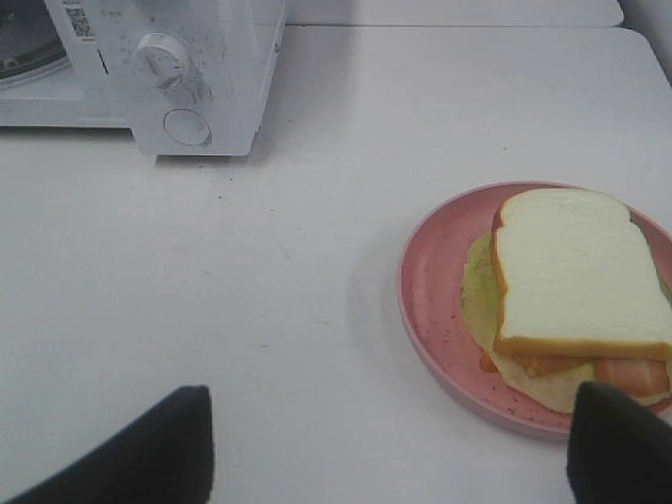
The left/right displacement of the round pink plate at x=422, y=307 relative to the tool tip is 28 mm right.
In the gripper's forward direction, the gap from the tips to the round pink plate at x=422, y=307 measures 285 mm.
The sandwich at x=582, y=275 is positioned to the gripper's right.
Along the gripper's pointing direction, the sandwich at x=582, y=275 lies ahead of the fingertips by 259 mm.
